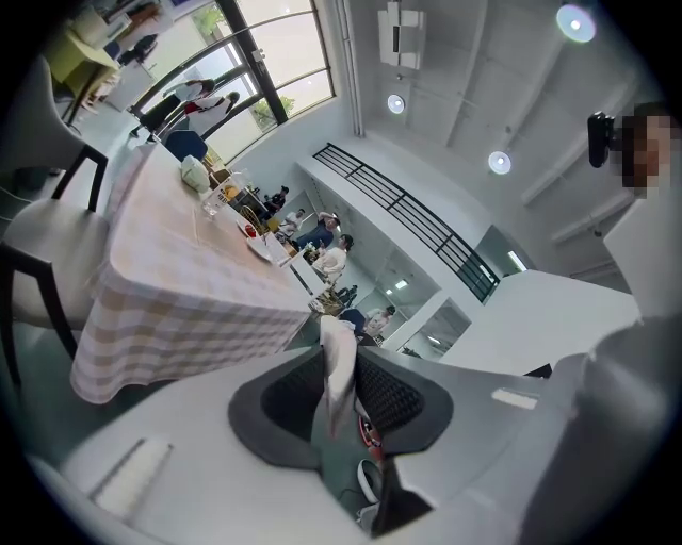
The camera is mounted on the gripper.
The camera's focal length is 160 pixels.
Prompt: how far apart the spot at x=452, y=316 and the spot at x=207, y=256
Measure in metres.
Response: 4.12m

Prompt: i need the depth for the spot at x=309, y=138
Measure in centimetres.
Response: 384cm

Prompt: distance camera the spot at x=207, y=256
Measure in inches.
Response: 11in

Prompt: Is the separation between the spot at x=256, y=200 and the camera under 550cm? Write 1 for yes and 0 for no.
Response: 1

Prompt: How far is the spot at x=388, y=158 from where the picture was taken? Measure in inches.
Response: 154in

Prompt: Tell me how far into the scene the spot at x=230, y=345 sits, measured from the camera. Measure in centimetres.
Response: 37cm

